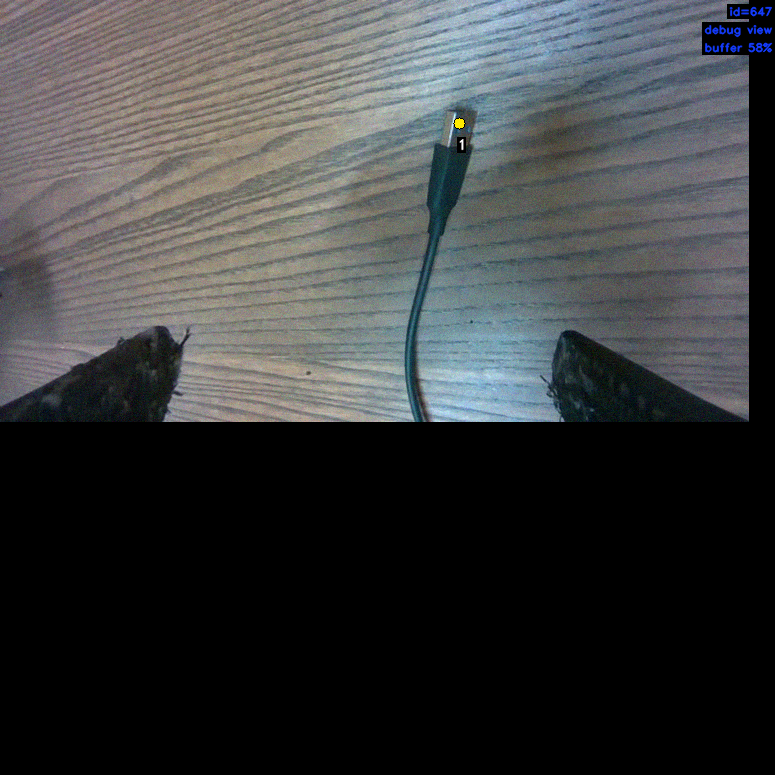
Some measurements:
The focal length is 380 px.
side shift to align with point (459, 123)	right 1.2in
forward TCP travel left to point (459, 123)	2.5in
